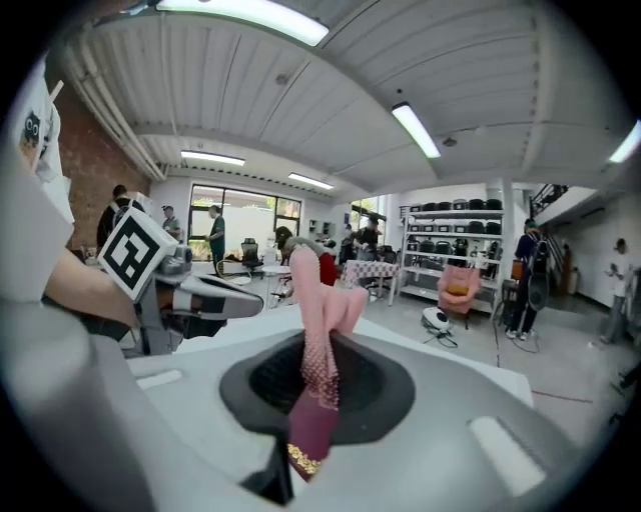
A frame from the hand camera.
From the lens, the surface at (334, 131) is about 6.9 ft away.
Checking the surface at (323, 201) against the surface at (186, 218), the farther from the camera turns out to be the surface at (323, 201).
Along the camera's viewing axis, the surface at (424, 348) is 1.2 ft out.
The distance between the camera and the surface at (202, 182) comes out to 11.2 ft.
